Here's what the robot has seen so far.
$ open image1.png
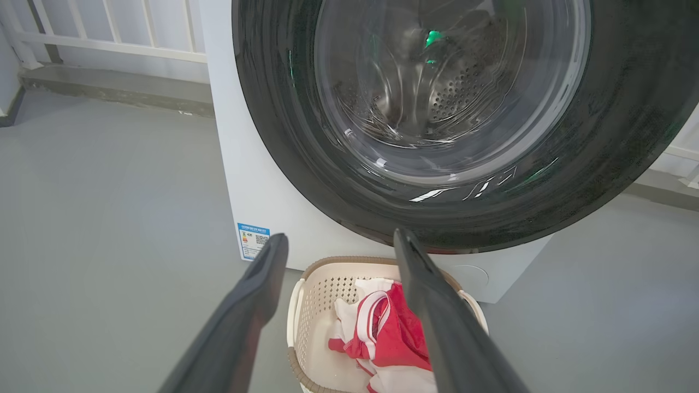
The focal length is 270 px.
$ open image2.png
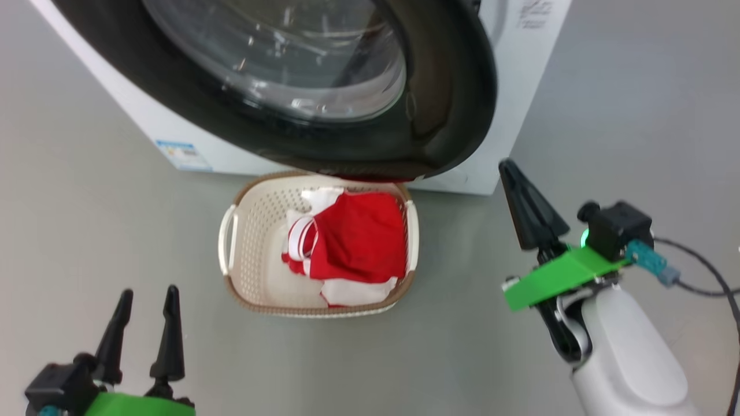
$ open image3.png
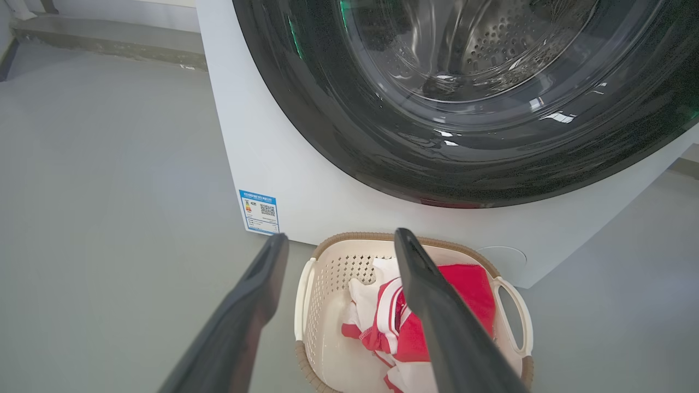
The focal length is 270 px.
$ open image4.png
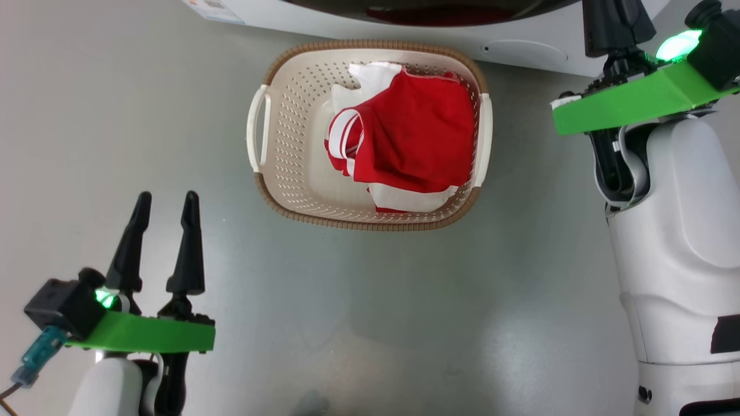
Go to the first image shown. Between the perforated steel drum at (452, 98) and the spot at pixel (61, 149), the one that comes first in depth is the perforated steel drum at (452, 98).
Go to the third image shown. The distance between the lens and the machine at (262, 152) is 379 millimetres.
